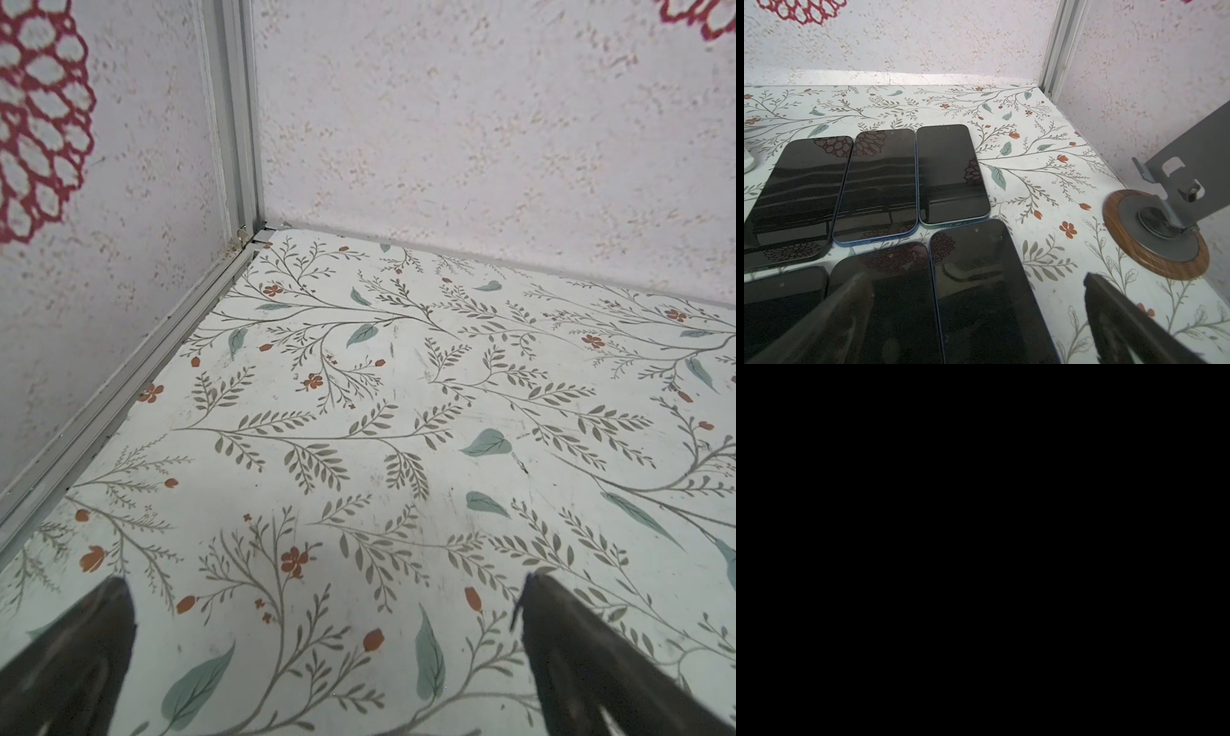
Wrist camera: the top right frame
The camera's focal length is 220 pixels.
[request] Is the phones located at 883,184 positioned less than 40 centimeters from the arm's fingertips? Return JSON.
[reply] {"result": true}
